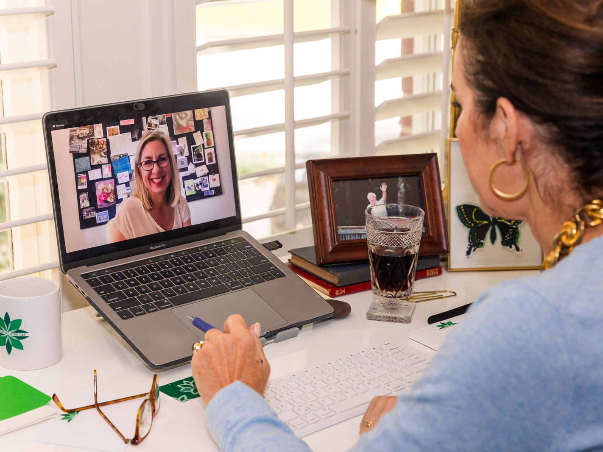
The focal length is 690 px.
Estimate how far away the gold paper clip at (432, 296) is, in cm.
122.8
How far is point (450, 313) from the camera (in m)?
1.15
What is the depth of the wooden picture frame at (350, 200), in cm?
128.4
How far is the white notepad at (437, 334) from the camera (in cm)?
106.6
